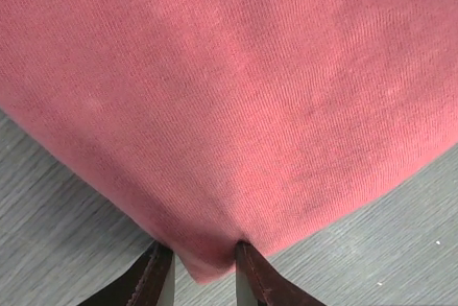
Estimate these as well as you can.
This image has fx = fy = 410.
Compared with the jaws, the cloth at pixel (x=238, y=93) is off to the right.
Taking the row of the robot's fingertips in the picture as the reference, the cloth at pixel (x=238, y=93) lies above it.
